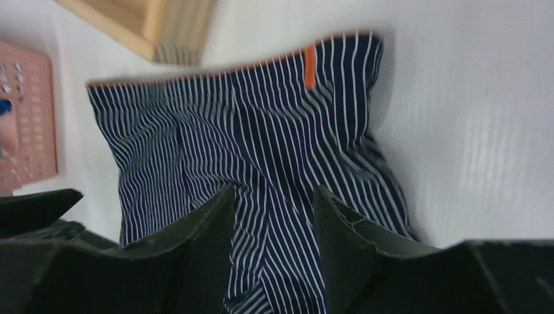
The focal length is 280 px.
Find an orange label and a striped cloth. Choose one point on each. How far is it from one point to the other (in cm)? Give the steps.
Orange label: pixel (310, 50), depth ≈ 19.0 cm
Striped cloth: pixel (259, 127), depth ≈ 22.9 cm
Gap across the image ≈ 6.0 cm
Depth gap = 22.9 - 19.0 = 3.9 cm
Distance = √(gap across the image² + depth gap²) = √(6.0² + 3.9²) = 7.2 cm
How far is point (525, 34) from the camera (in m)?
0.141
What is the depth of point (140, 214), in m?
0.346
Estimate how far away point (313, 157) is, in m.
0.205
